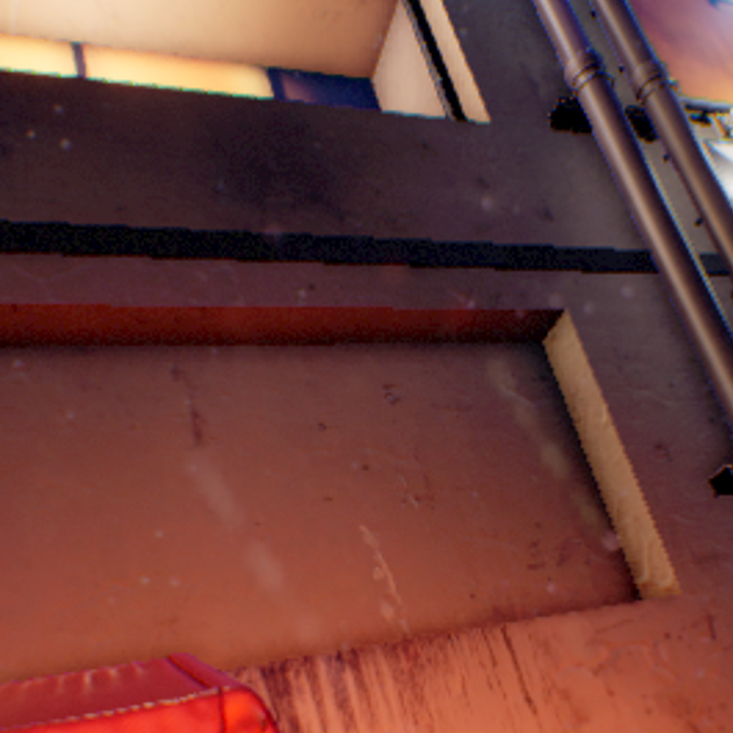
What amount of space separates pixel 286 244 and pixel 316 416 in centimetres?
84

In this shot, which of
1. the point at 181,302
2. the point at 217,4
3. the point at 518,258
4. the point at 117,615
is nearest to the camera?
the point at 117,615

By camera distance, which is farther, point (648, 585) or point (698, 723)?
point (648, 585)

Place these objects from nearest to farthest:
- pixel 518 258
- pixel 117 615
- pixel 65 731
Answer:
pixel 65 731 → pixel 117 615 → pixel 518 258

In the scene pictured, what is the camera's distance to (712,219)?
201 inches

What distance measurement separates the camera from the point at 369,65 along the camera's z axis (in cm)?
702

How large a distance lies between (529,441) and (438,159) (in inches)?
66.6

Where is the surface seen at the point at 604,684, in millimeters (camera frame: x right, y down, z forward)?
(998, 1335, 3469)

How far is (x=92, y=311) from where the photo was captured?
3.89m

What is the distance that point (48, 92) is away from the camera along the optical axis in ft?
14.8

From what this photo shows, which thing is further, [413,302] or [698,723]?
[413,302]

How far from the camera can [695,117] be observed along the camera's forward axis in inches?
242

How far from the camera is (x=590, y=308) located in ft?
15.8

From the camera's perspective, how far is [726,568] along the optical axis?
13.2 ft

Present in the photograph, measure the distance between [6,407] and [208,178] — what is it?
1.48 m

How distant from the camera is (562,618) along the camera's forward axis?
360 cm

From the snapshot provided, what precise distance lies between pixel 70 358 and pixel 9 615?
120 cm

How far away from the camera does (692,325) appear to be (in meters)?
4.54

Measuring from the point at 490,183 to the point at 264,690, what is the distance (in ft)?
10.4

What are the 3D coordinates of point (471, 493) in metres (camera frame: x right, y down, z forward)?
(0.52, 0.63, 4.20)

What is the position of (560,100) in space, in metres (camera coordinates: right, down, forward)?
(1.19, -1.54, 5.56)

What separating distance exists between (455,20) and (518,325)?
2.30 metres

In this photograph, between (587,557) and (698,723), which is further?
(587,557)
